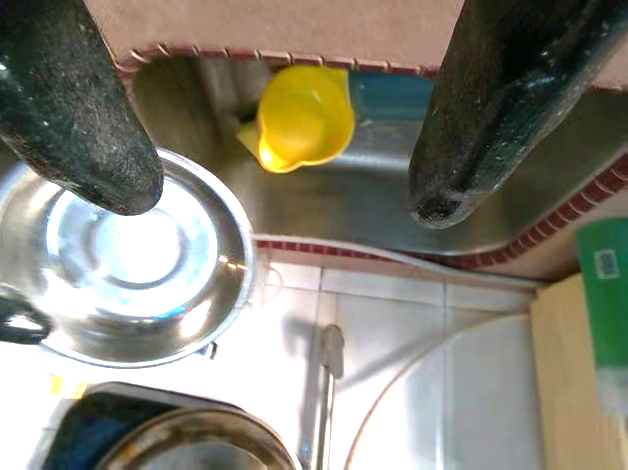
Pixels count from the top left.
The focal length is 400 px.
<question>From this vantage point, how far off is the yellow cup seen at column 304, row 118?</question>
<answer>I'd say 455 millimetres.</answer>
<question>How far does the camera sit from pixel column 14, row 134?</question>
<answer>The camera is 62 millimetres from pixel column 14, row 134.</answer>
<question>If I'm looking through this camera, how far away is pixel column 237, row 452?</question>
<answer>Close to 466 millimetres.</answer>
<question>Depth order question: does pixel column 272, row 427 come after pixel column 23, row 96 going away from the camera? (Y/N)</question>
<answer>Y.</answer>
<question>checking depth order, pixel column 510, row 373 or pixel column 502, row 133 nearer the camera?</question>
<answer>Pixel column 502, row 133, by the look of it.</answer>
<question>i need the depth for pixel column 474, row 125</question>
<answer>Pixel column 474, row 125 sits about 63 millimetres away.</answer>
